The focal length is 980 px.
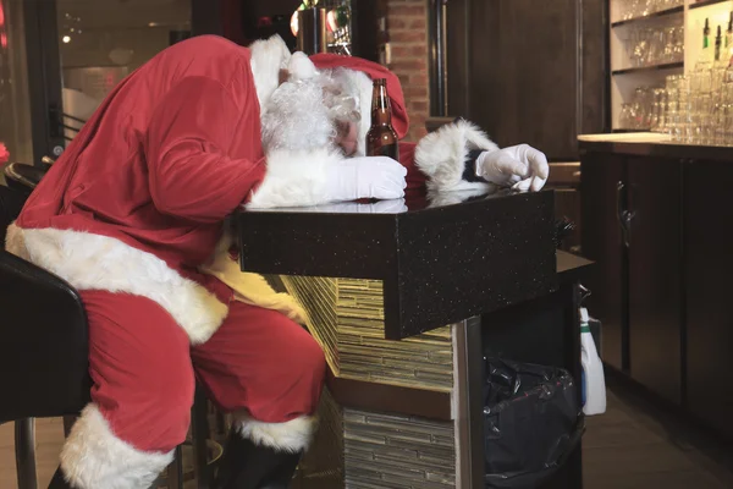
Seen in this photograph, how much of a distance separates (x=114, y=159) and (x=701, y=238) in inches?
79.1

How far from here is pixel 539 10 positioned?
18.7 feet

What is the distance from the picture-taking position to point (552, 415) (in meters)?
2.11

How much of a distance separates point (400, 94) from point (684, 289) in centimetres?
154

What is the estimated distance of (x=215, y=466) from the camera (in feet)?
8.86

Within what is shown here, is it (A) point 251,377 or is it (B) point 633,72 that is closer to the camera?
(A) point 251,377

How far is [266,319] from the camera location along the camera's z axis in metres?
2.14

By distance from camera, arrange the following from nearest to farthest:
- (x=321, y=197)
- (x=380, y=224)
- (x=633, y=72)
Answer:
1. (x=380, y=224)
2. (x=321, y=197)
3. (x=633, y=72)

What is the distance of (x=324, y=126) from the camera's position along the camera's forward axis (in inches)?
77.6

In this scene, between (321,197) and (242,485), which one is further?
(242,485)

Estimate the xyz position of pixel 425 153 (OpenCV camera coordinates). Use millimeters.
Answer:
(127, -196, 2117)

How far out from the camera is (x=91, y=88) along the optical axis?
25.4ft

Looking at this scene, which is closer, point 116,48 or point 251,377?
point 251,377

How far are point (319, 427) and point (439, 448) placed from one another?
2.18 feet

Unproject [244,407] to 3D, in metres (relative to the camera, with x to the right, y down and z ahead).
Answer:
(-0.26, 0.35, 2.10)

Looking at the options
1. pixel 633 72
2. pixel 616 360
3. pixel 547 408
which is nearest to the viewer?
pixel 547 408

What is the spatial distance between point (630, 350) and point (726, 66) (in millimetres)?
1107

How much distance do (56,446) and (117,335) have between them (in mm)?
1926

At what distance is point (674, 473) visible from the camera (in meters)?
2.94

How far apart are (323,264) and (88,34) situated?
22.1 feet

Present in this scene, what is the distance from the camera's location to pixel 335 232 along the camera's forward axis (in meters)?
1.56

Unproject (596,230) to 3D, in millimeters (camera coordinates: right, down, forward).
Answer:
(942, -57, 4027)

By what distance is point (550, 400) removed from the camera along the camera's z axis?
210cm
